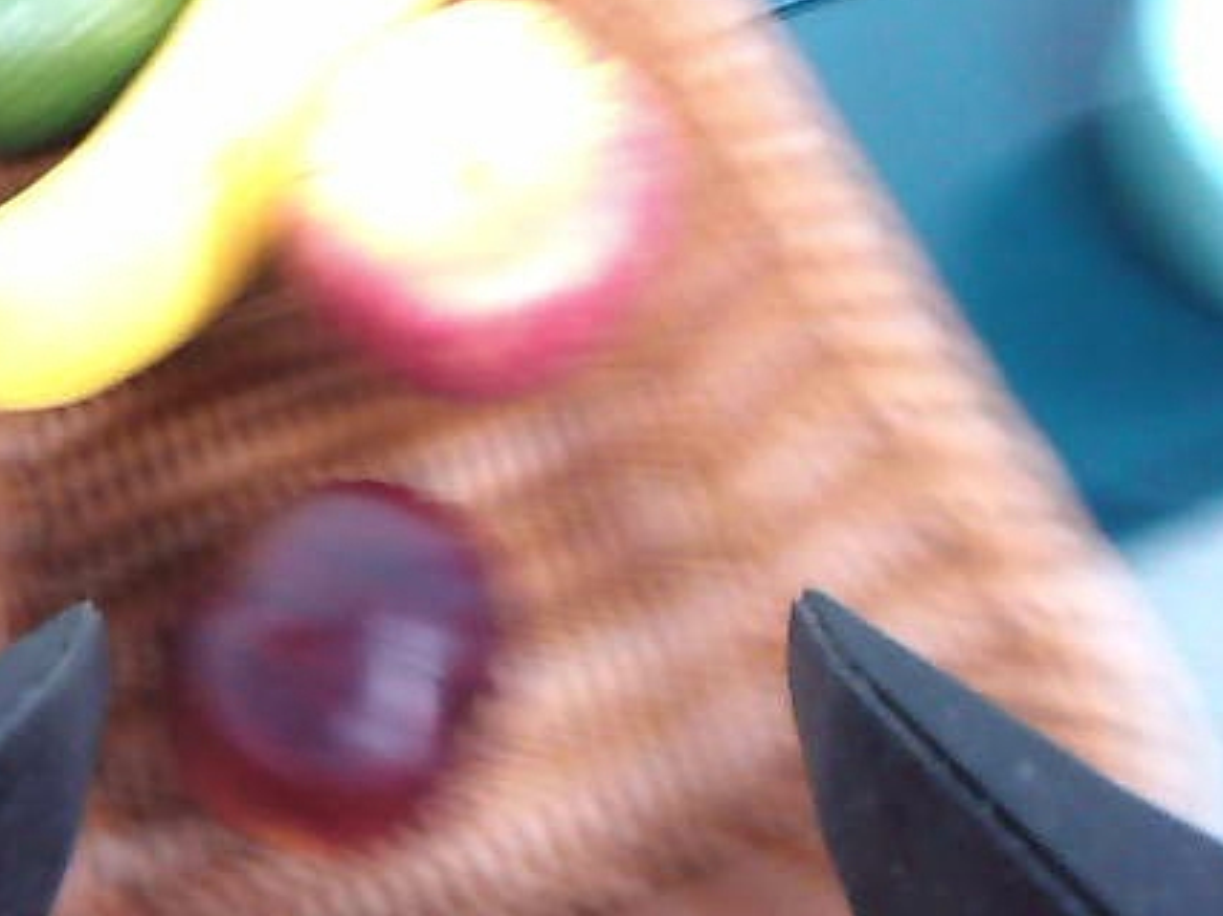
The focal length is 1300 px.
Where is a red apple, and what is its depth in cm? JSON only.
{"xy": [483, 205], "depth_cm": 21.8}
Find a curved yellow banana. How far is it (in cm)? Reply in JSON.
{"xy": [101, 265], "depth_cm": 22.7}
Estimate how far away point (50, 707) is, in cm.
10.7
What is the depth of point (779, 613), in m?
0.25
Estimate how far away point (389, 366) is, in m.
0.23
